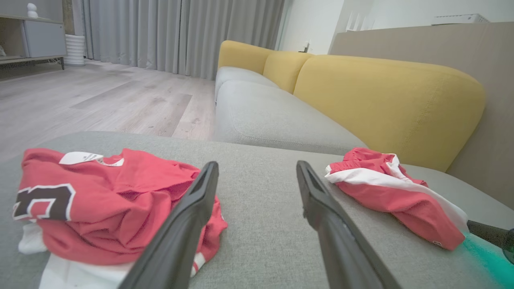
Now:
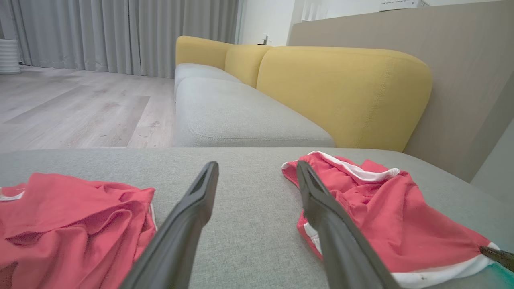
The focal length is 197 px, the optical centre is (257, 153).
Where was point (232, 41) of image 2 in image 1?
[272, 47]
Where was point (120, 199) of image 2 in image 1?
[192, 176]
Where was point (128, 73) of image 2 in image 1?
[174, 72]
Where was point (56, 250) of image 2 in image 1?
[151, 207]
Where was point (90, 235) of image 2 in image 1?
[172, 200]
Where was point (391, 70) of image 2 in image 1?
[440, 86]
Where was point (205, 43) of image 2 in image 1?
[247, 49]
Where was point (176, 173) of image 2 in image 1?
[227, 163]
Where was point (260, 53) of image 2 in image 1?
[301, 60]
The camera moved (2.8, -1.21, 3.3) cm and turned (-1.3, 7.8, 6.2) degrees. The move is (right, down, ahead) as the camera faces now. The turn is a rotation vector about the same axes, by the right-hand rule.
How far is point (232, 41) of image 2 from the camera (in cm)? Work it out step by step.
Same point in image 1: (272, 47)
Lens distortion: small
Without the rotation = (272, 47) rotated by (1.3, -7.8, -6.2) degrees = (233, 41)
Disparity in x = 233 - 232 = 1 px, too small to triangulate
Estimated depth ≈ 330.5 cm
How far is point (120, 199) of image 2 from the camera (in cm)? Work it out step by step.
Same point in image 1: (192, 176)
Lens distortion: small
Without the rotation = (192, 176) rotated by (1.3, -7.8, -6.2) degrees = (164, 181)
Disparity in x = 164 - 120 = 44 px
Pixels from centre = 164 - 257 = -93 px
Depth = (focal length × move right - pixels from centre × move ahead) / disparity = (197 × 2.8 - (-93) × 3.3) / 44 = (551.6 - (-306.9)) / 44 = 858.5 / 44 = 19.5 cm
